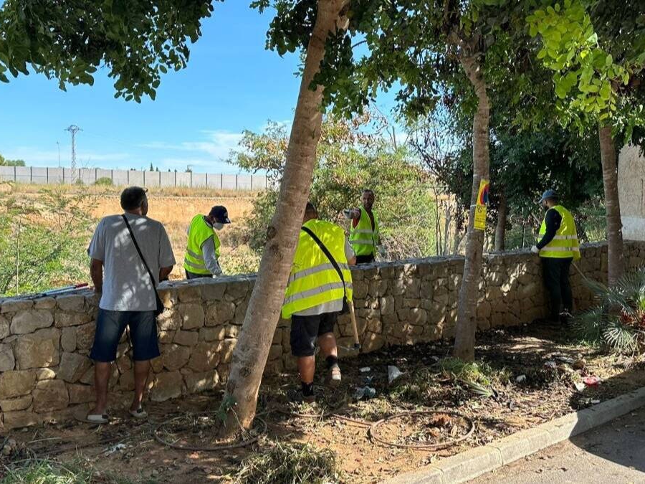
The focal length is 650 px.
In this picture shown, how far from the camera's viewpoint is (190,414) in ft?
16.7

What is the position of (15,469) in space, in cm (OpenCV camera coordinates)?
(-183, 135, 385)

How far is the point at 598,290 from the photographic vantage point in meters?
7.76

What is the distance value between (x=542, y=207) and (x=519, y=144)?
156 cm

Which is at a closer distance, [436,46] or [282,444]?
[282,444]

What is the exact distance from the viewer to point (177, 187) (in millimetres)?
48636

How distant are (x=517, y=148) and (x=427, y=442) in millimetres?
9194

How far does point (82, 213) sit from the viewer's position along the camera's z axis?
36.6 ft

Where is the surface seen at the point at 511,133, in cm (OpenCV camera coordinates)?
(374, -216, 1304)

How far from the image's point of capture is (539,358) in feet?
23.5

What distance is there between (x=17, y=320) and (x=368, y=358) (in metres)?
3.63

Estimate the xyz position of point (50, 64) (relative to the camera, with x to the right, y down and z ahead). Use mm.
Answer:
(-1766, -1154, 4202)

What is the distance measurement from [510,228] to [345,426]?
13.2 meters

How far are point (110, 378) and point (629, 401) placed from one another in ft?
14.6

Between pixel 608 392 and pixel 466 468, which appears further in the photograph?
pixel 608 392

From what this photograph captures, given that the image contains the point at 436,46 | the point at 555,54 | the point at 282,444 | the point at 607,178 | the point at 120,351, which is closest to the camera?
the point at 555,54

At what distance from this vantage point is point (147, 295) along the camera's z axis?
497cm

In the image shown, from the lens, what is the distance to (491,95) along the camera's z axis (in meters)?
8.03

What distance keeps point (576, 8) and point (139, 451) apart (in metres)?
3.74

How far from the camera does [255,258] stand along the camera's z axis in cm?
1517

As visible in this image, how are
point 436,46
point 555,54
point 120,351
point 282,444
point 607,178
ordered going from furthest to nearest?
1. point 607,178
2. point 436,46
3. point 120,351
4. point 282,444
5. point 555,54

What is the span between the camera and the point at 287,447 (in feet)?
13.5

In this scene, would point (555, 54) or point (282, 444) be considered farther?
point (282, 444)
